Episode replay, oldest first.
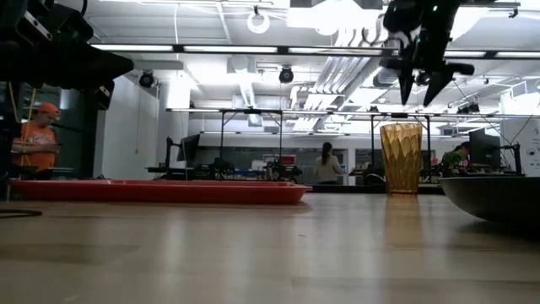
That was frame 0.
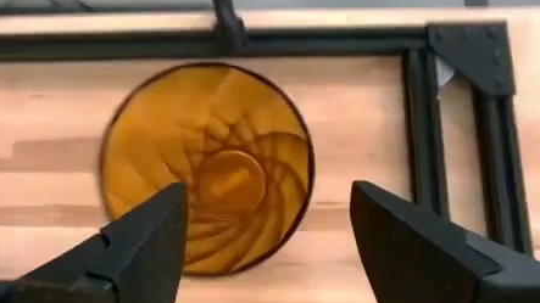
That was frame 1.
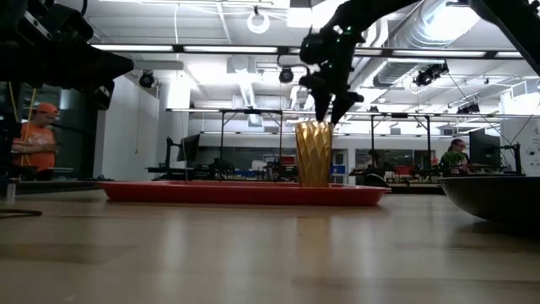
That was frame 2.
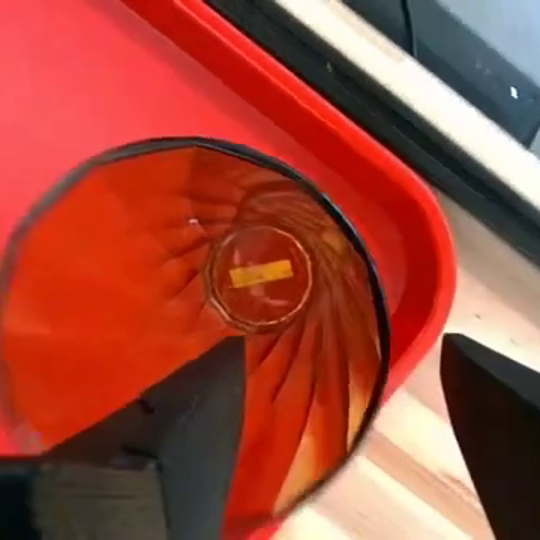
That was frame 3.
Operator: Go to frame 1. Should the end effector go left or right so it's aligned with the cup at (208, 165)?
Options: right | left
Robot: left
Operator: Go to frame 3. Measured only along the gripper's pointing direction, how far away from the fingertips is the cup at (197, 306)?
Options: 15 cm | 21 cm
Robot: 15 cm
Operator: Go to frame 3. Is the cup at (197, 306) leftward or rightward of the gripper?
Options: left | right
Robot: left
